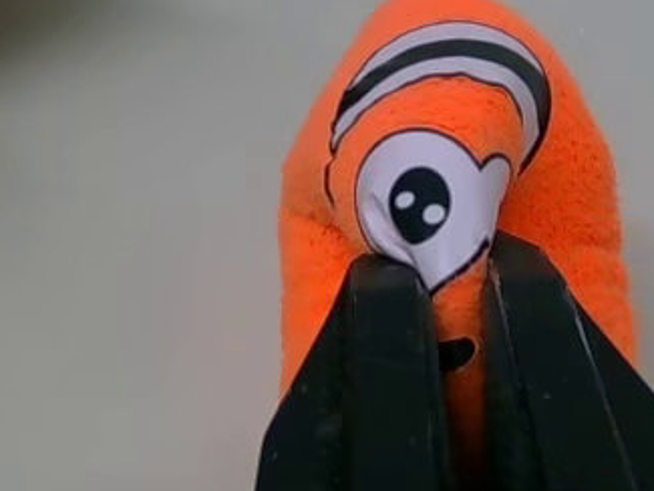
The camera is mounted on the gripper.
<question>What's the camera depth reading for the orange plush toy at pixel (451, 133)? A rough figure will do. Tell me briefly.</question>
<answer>The depth is 9 cm.</answer>
